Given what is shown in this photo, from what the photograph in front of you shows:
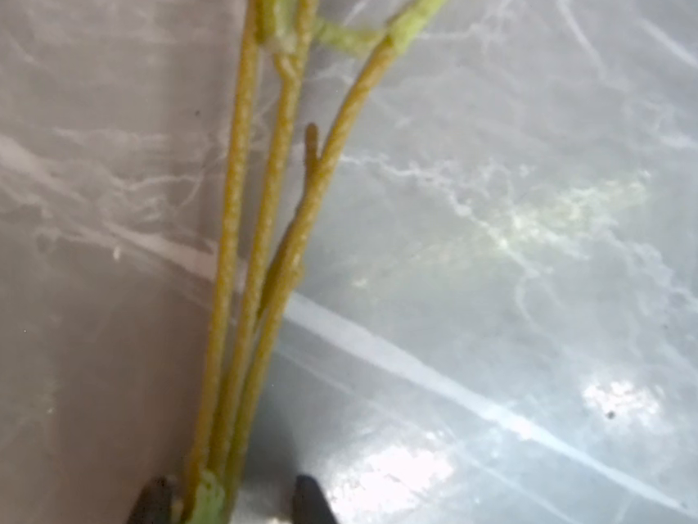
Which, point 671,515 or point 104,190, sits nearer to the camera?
point 104,190

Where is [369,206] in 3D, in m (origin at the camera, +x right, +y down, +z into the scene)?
(0.003, -0.009, 0.094)

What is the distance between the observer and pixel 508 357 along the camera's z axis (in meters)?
0.11

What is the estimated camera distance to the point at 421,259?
0.325ft

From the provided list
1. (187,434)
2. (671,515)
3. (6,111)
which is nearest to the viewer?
(6,111)

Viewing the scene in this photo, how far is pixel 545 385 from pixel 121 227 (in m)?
0.08

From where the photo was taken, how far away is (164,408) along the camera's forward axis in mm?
94

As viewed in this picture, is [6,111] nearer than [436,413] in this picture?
Yes

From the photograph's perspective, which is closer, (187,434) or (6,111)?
(6,111)

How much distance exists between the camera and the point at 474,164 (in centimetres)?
9.7

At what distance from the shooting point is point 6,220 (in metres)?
0.08

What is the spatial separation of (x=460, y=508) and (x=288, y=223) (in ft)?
0.20

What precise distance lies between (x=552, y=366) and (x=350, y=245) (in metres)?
0.04

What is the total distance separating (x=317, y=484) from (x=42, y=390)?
0.05m

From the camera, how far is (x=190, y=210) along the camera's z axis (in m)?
0.09

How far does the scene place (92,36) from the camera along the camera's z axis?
7.6 cm

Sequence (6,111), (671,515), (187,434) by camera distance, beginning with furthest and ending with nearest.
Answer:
(671,515), (187,434), (6,111)

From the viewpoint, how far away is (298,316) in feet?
0.32

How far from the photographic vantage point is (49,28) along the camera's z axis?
7.4cm

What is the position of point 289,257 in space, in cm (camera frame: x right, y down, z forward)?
(-1.0, -0.1, 8.8)

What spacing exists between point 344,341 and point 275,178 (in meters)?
0.03

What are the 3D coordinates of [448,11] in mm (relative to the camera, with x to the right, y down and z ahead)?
(15, -38, 89)

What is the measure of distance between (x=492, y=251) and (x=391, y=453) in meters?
0.04
